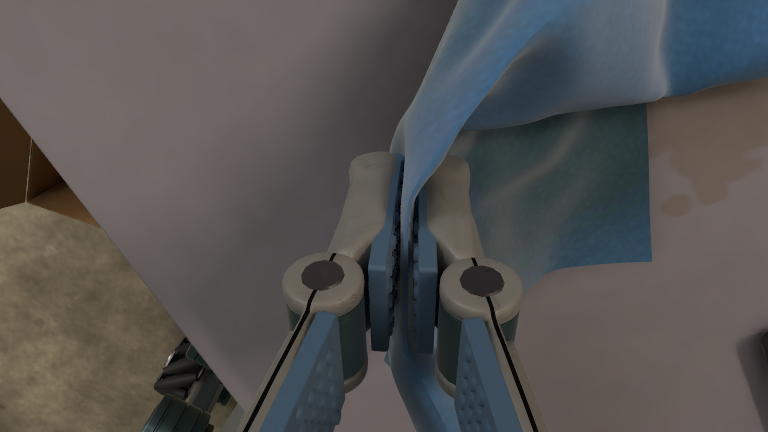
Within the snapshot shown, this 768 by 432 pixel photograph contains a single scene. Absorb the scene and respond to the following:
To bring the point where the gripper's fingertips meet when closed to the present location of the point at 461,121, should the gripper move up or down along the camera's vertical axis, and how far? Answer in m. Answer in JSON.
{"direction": "up", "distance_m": 0.021}

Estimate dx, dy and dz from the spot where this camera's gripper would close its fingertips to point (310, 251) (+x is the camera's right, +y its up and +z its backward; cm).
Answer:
(-3.4, -1.1, -7.7)

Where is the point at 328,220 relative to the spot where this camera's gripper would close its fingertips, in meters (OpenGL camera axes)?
(-0.026, 0.001, -0.071)

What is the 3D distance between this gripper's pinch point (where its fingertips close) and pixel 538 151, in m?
0.06

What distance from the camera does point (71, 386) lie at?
102.6 cm

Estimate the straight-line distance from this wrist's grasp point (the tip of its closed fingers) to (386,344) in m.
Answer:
0.03

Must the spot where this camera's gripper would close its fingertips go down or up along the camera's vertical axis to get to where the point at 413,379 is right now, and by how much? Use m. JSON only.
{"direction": "down", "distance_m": 0.034}

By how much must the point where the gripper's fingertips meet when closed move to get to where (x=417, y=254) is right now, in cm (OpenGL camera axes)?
(0.1, -0.5, 2.6)

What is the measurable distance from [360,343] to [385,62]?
10.6 centimetres

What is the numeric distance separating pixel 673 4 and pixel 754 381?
15.5 cm

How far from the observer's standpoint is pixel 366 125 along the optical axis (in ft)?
0.63

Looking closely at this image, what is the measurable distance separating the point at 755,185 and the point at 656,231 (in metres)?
0.03

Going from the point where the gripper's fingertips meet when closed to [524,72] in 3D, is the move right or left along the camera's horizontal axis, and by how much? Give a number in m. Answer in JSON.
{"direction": "right", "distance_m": 0.026}

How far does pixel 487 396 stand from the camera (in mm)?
82

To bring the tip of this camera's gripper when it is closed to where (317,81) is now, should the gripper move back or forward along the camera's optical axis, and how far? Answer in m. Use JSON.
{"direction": "forward", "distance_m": 0.051}

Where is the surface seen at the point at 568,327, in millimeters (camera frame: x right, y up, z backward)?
(72, -43, -219)

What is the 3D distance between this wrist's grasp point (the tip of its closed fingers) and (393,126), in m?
0.06

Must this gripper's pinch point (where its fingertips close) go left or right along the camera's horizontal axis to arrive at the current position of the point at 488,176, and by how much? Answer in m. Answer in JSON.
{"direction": "right", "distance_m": 0.025}

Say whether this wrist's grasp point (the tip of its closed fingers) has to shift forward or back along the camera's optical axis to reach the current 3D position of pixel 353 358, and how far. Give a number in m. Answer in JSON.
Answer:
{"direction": "back", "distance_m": 0.028}

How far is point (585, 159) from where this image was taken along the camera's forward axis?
0.19m
